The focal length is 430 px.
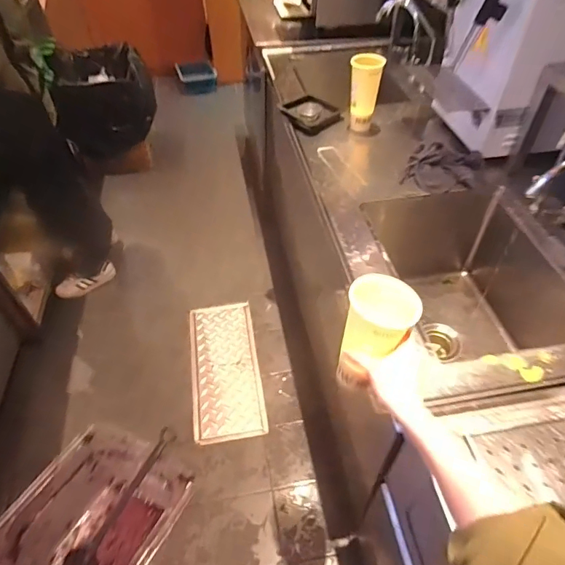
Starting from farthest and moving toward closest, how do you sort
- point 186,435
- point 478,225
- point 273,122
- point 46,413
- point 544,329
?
point 273,122, point 46,413, point 186,435, point 478,225, point 544,329

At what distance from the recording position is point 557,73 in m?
0.913

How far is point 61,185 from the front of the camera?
168.5 cm

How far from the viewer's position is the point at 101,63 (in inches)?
88.80

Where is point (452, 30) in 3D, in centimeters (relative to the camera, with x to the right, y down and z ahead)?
(41.7, -61.7, 104.1)

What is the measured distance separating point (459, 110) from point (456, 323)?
0.538m

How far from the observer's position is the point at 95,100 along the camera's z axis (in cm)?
218.0

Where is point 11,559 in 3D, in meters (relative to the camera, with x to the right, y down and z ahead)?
(-0.275, 0.280, 0.435)

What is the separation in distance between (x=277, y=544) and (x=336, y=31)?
5.695ft

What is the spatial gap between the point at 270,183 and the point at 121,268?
0.803 meters

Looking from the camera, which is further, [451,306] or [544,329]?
[451,306]

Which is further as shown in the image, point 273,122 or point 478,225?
point 273,122

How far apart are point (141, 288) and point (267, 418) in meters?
0.840

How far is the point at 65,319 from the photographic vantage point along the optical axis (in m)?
1.741

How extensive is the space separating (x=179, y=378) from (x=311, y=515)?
669mm

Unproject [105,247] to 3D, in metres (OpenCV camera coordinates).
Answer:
(-0.803, -0.161, 1.938)

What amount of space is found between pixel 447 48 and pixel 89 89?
1802 millimetres

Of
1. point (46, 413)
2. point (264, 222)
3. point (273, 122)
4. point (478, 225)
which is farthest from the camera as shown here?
point (264, 222)

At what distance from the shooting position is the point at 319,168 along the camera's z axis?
111.3cm

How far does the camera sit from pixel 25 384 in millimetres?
1586

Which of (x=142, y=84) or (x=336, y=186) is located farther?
(x=142, y=84)

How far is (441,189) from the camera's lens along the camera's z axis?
40.49 inches

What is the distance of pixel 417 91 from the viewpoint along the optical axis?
141.9 centimetres
